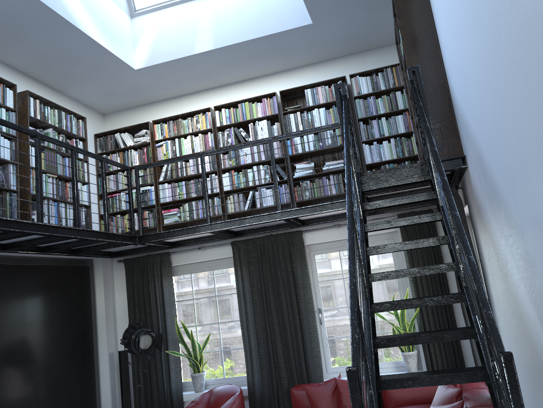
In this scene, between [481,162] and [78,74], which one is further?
[78,74]

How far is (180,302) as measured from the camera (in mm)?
6841

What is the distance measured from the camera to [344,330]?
622cm

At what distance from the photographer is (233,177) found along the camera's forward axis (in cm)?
643

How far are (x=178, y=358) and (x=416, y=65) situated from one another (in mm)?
4555

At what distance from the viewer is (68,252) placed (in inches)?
239

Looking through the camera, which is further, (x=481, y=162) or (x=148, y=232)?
(x=148, y=232)

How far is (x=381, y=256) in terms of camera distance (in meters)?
6.21

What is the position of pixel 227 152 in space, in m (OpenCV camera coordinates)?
(-0.59, -0.68, 6.76)

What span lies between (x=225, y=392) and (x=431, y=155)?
3.82m

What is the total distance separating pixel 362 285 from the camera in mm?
3000

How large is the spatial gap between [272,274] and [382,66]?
2945 mm

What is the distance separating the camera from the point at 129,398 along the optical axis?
6.51 meters

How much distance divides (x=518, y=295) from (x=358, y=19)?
3.75 metres

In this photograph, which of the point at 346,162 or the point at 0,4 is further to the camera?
the point at 0,4

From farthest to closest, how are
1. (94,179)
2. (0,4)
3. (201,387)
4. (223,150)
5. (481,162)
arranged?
(94,179), (201,387), (223,150), (0,4), (481,162)

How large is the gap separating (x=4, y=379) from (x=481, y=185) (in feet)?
15.6

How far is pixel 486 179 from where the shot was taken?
3.24 m

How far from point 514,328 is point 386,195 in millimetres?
2129

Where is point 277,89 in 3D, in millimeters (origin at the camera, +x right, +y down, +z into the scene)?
(80, -1530, 6710)

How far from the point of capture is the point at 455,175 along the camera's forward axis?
167 inches

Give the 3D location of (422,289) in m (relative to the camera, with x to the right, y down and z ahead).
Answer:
(1.71, 0.97, 5.81)

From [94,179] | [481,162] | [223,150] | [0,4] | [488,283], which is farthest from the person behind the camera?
[94,179]
